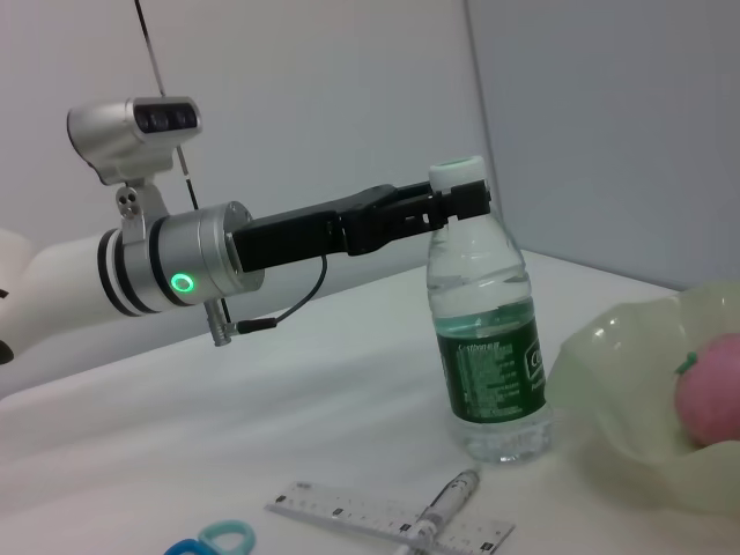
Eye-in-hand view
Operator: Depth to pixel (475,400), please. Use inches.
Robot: about 16.0 inches
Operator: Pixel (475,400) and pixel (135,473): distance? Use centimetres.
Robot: about 25.3 centimetres
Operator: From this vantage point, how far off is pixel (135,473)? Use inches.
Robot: about 19.6 inches
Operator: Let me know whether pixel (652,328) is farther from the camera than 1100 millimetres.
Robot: no
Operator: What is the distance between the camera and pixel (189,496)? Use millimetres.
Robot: about 454 millimetres
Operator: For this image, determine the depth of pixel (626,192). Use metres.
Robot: about 0.648 metres
